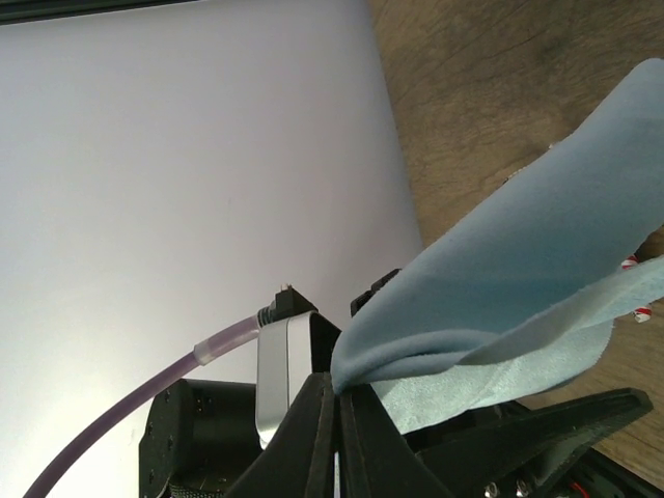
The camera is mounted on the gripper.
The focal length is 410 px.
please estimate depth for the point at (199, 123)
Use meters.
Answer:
The depth is 0.664 m.
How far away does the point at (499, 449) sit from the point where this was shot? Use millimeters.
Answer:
138 mm or so.
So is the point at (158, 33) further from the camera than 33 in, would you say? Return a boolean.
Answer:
false
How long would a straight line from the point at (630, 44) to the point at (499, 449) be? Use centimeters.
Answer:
Looks like 31.7 cm.
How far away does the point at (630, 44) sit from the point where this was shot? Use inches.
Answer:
Maybe 11.7 in.
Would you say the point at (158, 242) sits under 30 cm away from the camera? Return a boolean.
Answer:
false
